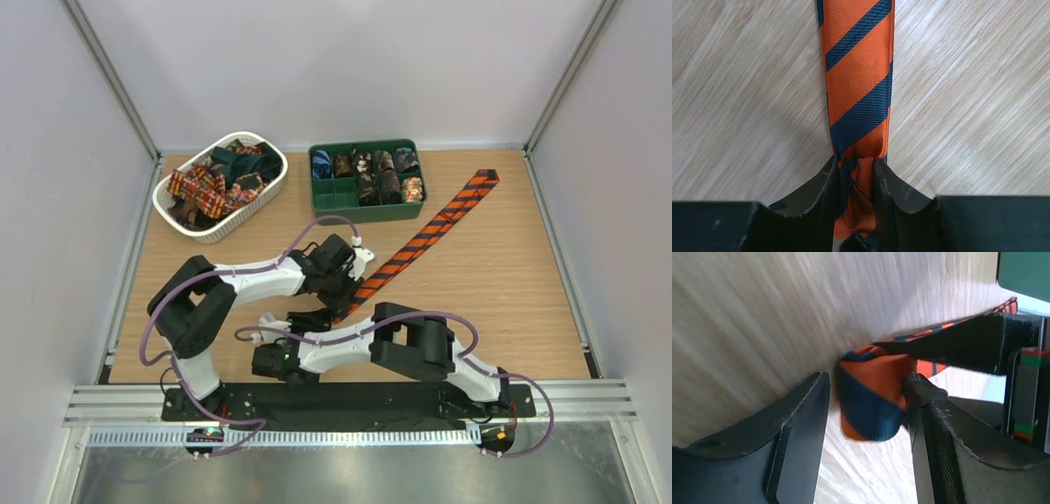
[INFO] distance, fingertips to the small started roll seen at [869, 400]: 10 millimeters
